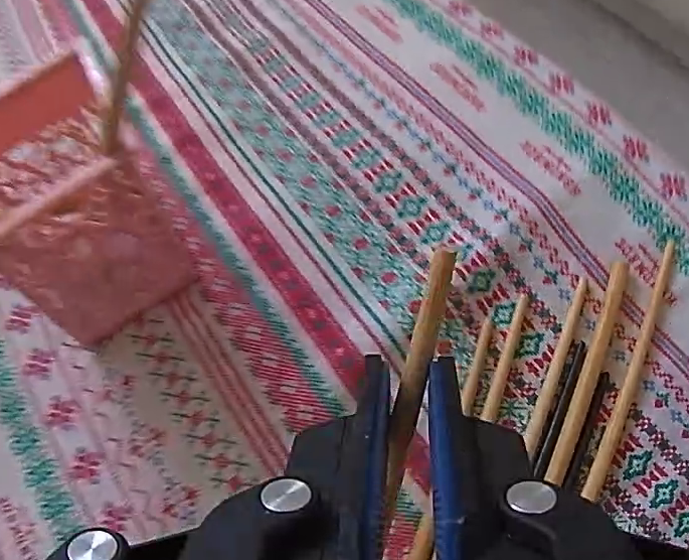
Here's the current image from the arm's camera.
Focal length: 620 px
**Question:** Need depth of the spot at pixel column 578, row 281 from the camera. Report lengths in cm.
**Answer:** Approximately 26.2 cm.

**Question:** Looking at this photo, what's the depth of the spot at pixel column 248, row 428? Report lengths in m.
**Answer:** Looks like 0.248 m.

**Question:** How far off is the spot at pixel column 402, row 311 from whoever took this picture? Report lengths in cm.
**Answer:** The depth is 26.4 cm.

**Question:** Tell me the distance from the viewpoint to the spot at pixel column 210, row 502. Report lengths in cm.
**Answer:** It's roughly 23.4 cm from the lens.

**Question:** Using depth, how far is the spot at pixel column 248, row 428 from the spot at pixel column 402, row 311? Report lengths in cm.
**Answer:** Roughly 8.1 cm.

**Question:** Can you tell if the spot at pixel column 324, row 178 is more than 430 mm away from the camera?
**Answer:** No

